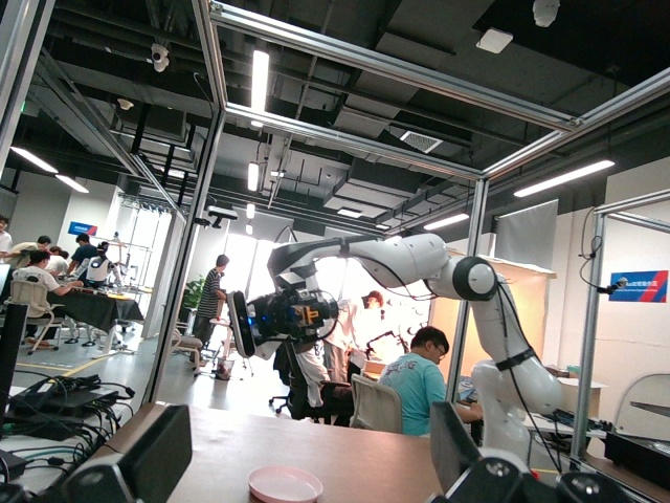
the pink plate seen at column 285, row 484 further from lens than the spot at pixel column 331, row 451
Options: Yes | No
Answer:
No
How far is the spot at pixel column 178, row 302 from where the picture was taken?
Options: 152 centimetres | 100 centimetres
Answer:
152 centimetres
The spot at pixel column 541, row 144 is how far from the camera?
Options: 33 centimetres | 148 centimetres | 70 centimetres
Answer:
148 centimetres
